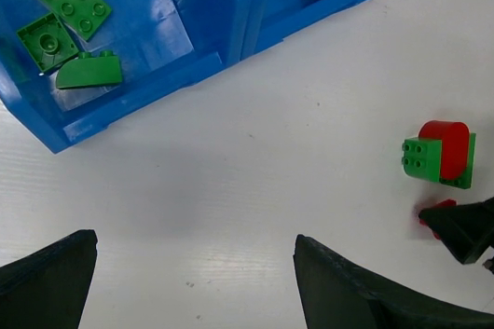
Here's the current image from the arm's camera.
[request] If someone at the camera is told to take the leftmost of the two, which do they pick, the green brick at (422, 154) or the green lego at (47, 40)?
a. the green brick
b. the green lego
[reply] b.
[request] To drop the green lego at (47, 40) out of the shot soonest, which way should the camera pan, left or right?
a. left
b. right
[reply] b.
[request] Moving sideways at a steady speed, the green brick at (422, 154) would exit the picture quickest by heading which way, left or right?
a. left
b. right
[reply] b.
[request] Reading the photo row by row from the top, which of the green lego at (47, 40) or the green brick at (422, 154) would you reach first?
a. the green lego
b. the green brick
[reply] a.
